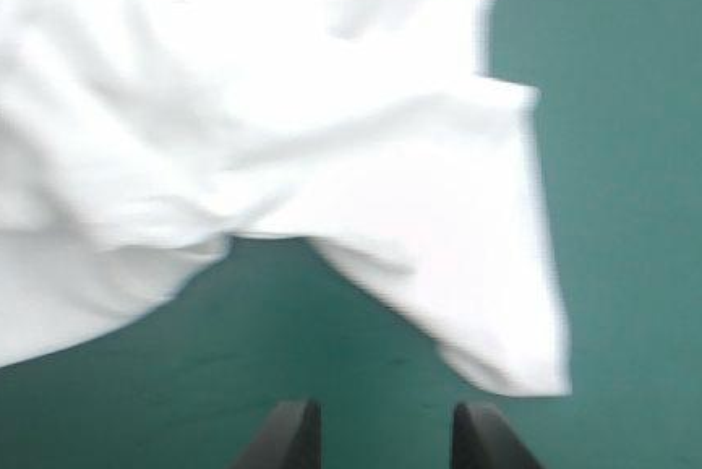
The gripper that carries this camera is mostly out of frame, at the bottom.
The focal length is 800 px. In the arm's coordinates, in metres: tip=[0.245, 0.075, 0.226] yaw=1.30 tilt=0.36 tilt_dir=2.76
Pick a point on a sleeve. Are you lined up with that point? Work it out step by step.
Sleeve: pixel (495, 273)
Going straight down, the gripper lands at: (361, 341)
Error right in the image ≈ 0.043 m
Error up in the image ≈ 0.024 m
Image right, in the arm's axes = (cos(yaw), sin(yaw)) = (cos(1.30), sin(1.30)) = (0.267, 0.964)
Image up, in the arm's axes = (-sin(yaw), cos(yaw)) = (-0.964, 0.267)
Move = error right × image right + error up × image up = 0.043 × (0.267, 0.964) + 0.024 × (-0.964, 0.267) = (-0.012, 0.048) m
Goal = tip + move = (0.245, 0.075) + (-0.012, 0.048) = (0.233, 0.123) m
Length of the move = √((-0.012)² + 0.048²) = 0.049 m
Lined up (within 0.02 m)? 0.049 ≥ 0.02, so no
